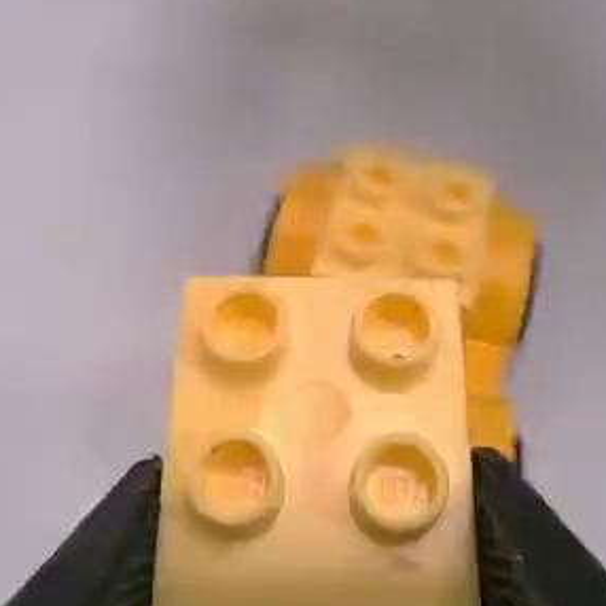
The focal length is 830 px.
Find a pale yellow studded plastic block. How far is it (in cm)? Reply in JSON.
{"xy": [318, 535], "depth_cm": 8.1}
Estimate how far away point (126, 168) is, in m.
0.225
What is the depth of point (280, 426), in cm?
8.7
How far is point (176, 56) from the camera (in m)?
0.255
